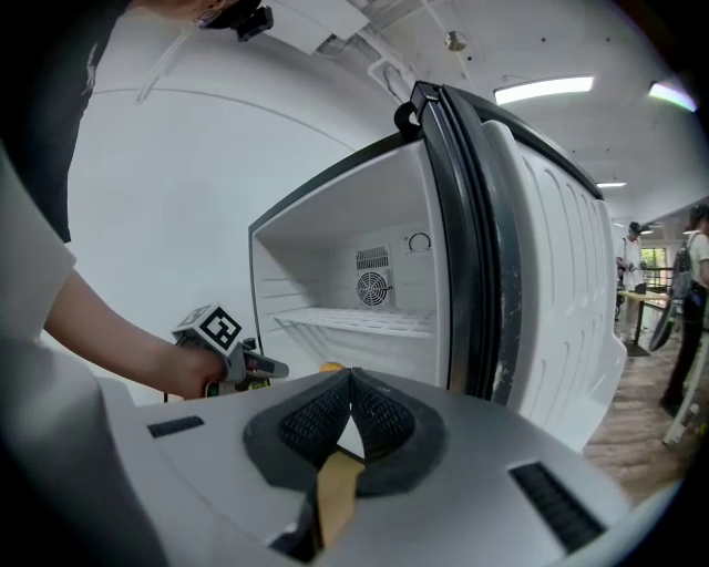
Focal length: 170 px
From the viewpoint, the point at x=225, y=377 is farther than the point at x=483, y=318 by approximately 90 millimeters.
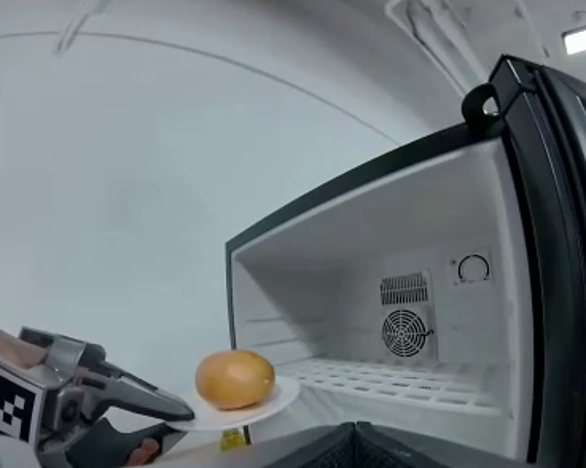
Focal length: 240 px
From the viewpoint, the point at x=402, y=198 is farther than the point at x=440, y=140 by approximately 45 millimeters.
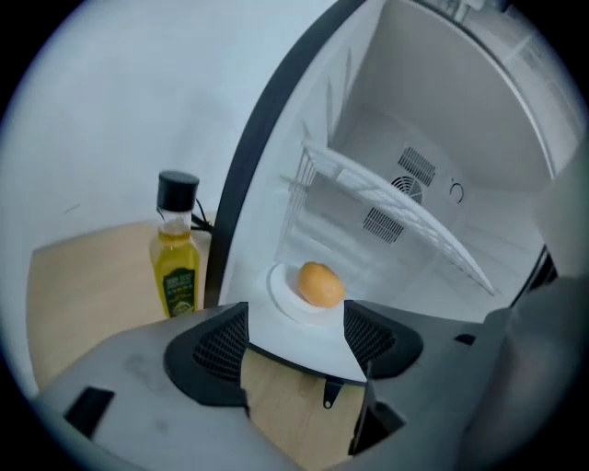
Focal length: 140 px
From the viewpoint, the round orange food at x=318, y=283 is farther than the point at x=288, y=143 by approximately 117 millimeters.
